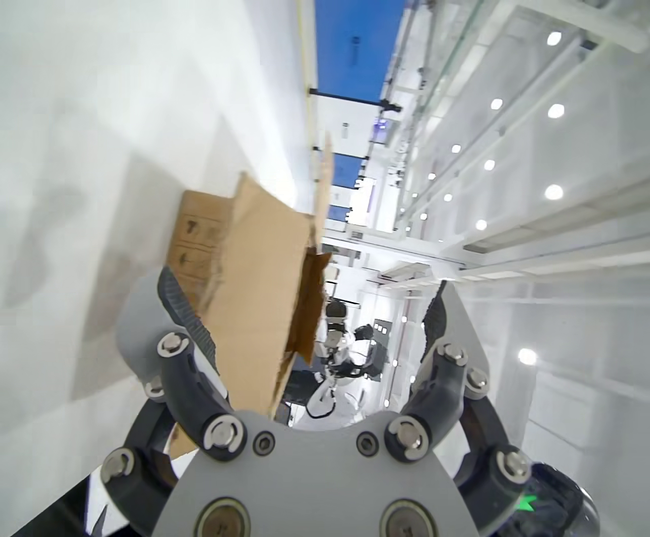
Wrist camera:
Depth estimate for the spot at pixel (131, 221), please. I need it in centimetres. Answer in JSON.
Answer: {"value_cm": 23.1}
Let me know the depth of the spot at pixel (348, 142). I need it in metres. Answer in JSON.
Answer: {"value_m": 3.973}
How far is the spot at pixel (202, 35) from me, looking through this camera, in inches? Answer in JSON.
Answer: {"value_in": 10.2}
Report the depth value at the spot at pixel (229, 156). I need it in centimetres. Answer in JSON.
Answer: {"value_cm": 39.2}
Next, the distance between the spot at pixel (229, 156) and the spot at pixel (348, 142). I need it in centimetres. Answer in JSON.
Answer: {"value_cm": 415.4}
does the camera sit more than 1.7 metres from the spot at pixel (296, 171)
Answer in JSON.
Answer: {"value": true}
